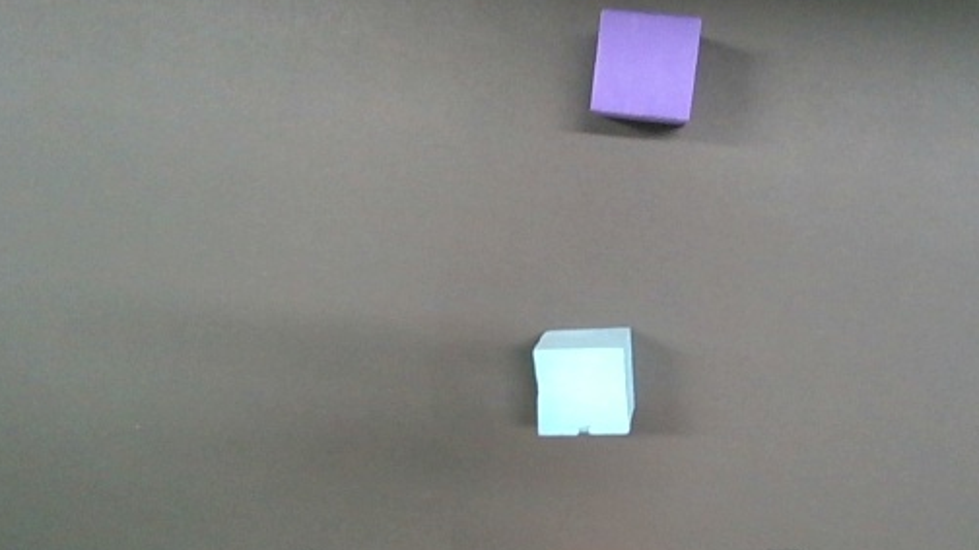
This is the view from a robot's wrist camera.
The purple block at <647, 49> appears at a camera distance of 18.0 in.
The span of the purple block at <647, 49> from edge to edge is 2.3 in.
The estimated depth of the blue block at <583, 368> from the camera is 19.2 in.
